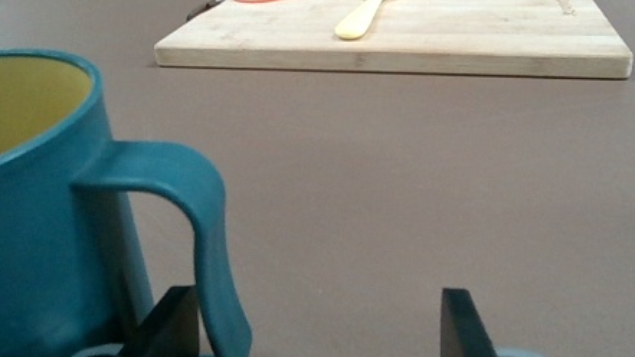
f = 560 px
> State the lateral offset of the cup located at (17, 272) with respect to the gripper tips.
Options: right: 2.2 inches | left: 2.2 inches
left: 2.2 inches
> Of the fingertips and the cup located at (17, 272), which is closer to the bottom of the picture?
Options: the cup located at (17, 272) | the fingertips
the fingertips
